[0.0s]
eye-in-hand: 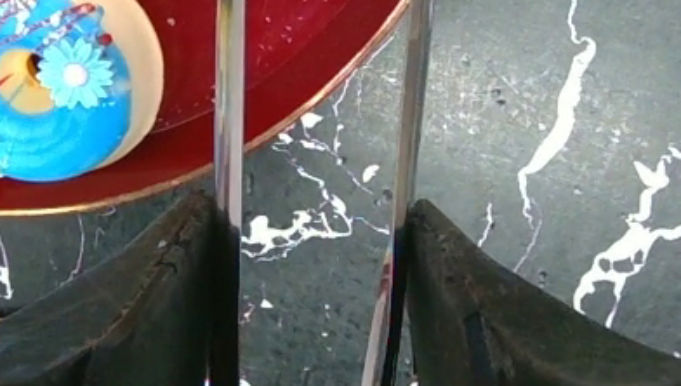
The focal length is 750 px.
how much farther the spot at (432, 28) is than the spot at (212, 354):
0.103 m
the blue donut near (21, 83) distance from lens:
0.216 m
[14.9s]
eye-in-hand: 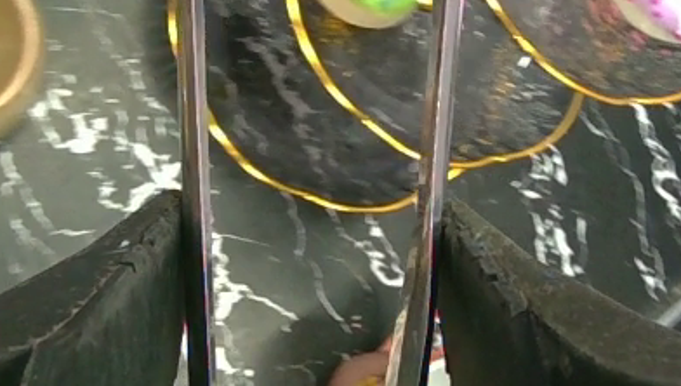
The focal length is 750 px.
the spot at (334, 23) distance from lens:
0.359 m
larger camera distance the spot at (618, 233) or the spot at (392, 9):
the spot at (618, 233)
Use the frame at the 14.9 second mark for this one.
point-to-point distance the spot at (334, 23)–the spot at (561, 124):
0.135 m
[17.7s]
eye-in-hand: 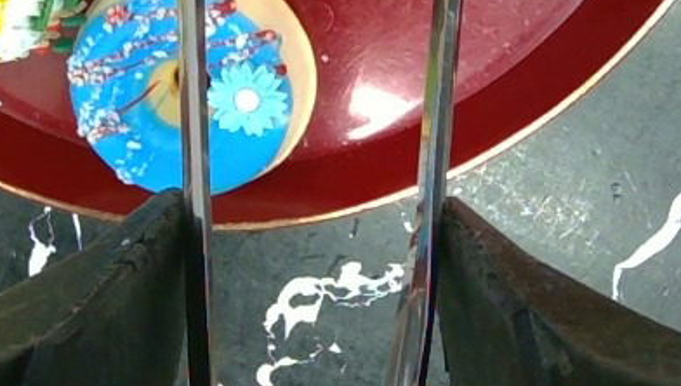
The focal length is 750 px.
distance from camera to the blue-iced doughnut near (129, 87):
0.199 m
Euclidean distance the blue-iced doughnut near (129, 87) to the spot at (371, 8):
0.073 m
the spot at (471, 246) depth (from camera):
0.115 m
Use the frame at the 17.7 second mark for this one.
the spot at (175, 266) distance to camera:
0.131 m
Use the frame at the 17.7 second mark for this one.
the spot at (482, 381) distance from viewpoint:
0.104 m
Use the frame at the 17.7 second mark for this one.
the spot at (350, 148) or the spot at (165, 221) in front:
the spot at (165, 221)
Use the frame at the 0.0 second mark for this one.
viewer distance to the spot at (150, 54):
0.212 m
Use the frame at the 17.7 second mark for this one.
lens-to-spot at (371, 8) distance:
0.219 m
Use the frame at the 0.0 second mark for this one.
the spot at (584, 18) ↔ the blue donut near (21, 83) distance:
0.170 m
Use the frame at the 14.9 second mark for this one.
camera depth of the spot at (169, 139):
0.446 m
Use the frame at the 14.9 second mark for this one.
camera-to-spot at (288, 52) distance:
0.482 m
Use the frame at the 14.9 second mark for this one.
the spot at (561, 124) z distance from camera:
0.399 m
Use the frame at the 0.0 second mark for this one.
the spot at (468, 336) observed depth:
0.084 m
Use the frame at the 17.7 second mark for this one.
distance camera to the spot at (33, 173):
0.225 m
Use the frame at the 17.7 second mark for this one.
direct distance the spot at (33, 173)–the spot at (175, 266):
0.116 m
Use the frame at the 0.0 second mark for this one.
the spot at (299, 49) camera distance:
0.228 m
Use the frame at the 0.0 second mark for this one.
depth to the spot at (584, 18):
0.227 m
